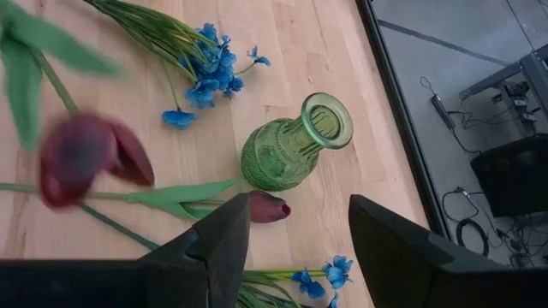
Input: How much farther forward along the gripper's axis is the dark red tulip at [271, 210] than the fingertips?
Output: 14.9 cm forward.
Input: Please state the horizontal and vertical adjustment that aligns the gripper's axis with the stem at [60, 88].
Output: 21.9 cm to the left and 2.3 cm up should do it.
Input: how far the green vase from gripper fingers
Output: Estimated at 14.9 cm.
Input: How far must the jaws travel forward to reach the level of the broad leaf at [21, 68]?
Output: 6.8 cm more.
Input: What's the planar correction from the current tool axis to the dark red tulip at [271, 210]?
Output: Aligning the claw with the dark red tulip at [271, 210] in the gripper's own frame takes 1.5 cm to the left and 9.5 cm down.
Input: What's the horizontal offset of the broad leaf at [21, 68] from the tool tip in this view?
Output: Around 15.5 cm to the left.
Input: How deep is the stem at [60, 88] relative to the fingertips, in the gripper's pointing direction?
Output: 17.4 cm along the approach axis.
